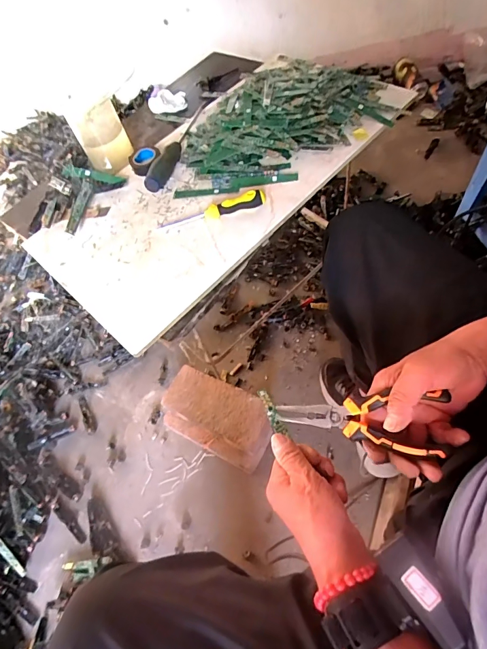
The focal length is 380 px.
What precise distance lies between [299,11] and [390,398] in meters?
1.17

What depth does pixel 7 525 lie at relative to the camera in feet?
2.50

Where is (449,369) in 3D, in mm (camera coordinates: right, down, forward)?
(182, 40, 337)

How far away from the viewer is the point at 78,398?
887 millimetres

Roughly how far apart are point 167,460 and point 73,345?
15.32 inches

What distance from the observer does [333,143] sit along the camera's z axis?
0.57 m

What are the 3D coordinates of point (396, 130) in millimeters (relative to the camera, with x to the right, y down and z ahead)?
(431, -546, 1078)

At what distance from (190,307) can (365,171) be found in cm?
80.9

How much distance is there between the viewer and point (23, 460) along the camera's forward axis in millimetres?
826

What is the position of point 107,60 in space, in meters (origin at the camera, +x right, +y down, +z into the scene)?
(-0.440, -0.853, 1.237)

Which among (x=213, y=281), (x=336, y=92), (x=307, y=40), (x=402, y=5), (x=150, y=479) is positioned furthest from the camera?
(x=307, y=40)

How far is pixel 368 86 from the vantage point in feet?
1.98

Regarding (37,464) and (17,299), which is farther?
(17,299)

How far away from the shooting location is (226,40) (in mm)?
1199

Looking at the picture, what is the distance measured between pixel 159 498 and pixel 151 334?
0.48 meters

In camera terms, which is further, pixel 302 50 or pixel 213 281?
pixel 302 50

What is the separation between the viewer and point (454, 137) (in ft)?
3.40

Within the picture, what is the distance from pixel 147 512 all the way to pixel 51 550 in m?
0.20

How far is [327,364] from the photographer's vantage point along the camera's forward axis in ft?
2.73

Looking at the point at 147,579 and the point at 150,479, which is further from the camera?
the point at 150,479

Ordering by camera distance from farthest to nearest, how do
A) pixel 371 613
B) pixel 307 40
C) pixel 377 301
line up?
1. pixel 307 40
2. pixel 377 301
3. pixel 371 613

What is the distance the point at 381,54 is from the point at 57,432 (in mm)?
1298

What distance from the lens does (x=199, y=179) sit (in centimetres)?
57.5
